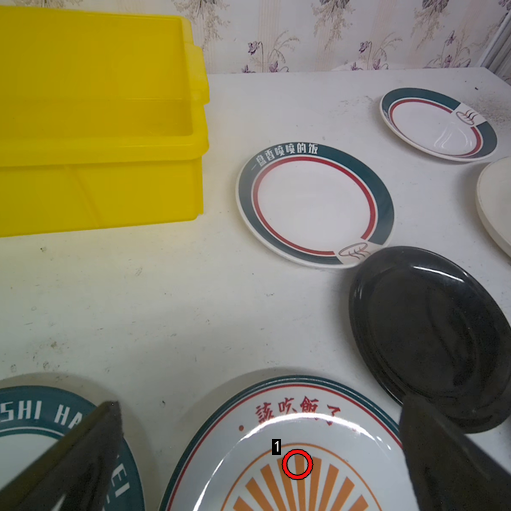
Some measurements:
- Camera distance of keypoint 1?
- 19.4 cm
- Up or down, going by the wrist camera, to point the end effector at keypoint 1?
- Down
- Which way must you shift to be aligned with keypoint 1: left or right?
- Right
